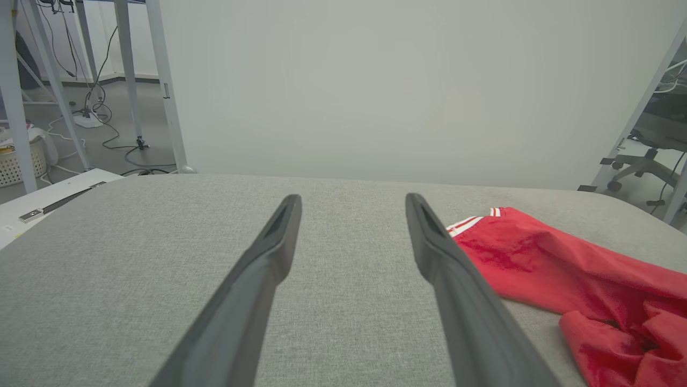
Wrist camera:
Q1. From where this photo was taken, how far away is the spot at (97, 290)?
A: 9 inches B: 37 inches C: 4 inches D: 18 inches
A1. A: 9 inches

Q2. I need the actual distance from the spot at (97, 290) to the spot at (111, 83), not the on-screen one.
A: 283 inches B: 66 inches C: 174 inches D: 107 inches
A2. D: 107 inches

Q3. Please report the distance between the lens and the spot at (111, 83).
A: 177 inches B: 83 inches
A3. B: 83 inches

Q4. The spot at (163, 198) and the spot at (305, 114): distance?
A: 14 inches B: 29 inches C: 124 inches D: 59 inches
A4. A: 14 inches

